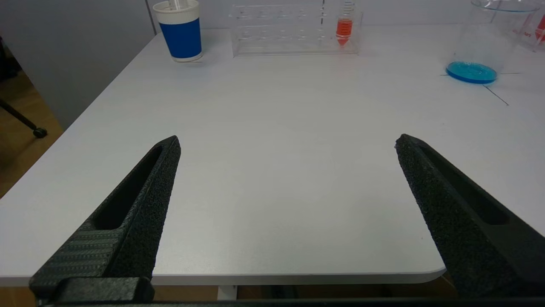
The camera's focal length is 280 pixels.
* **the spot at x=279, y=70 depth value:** 47 cm
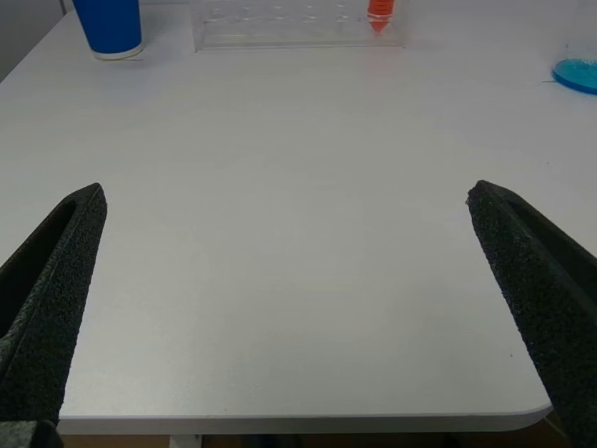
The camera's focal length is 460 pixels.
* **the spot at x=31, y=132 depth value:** 38 cm
